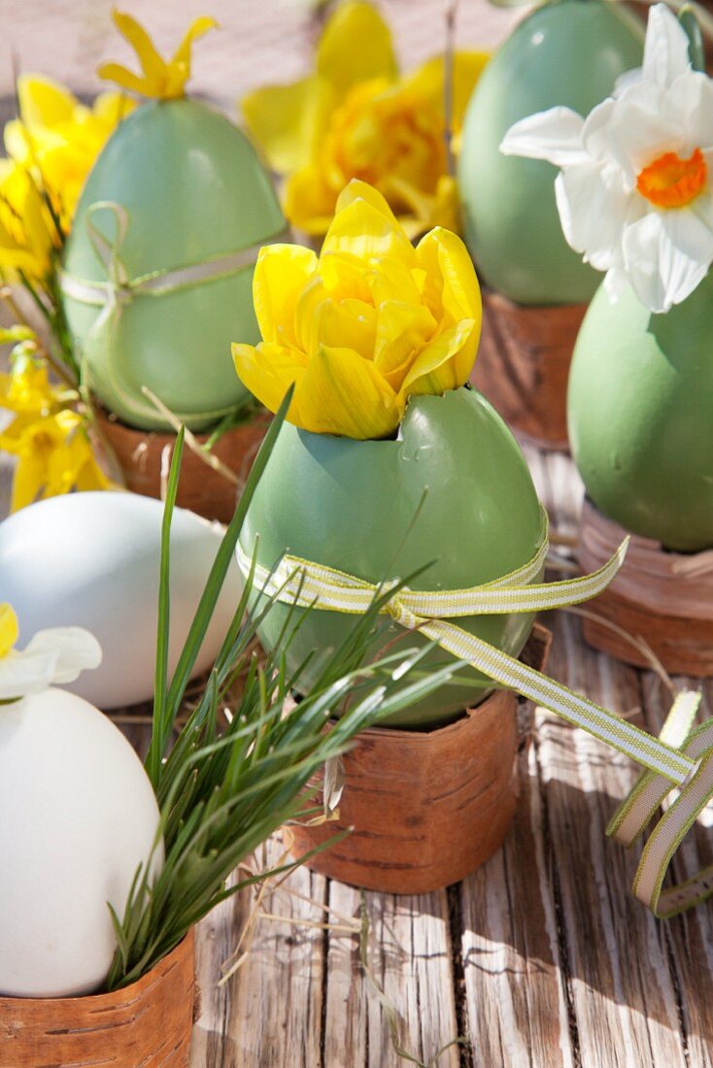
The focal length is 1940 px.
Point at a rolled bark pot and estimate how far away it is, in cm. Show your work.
Location: (425, 798)
Edges: (331, 877), (550, 640)
Span in pixels = √((550 - 331)² + (877 - 640)²) = 323 px
Physical span ≈ 5.4 cm
Depth = focal length · physical span / span in pixels = 1940 · 5.4 / 323 = 32.4 cm
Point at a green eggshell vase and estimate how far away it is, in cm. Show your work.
Location: (382, 513)
Edges: (247, 519), (542, 529)
Span in pixels = √((542 - 247)² + (529 - 519)²) = 295 px
Physical span ≈ 4.6 cm
Depth = focal length · physical span / span in pixels = 1940 · 4.6 / 295 = 30.3 cm
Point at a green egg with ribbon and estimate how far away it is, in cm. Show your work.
Location: (167, 250)
Edges: (157, 426), (195, 22)
Span in pixels = √((195 - 157)² + (426 - 22)²) = 406 px
Physical span ≈ 8.0 cm
Depth = focal length · physical span / span in pixels = 1940 · 8.0 / 406 = 38.2 cm
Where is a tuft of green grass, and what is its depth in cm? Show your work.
Location: (247, 743)
Edges: (123, 985), (289, 392)
Span in pixels = √((289 - 123)² + (985 - 392)²) = 616 px
Physical span ≈ 9.1 cm
Depth = focal length · physical span / span in pixels = 1940 · 9.1 / 616 = 28.7 cm
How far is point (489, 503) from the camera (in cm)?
30.4
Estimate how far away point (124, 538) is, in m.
0.350
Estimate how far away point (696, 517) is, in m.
0.353
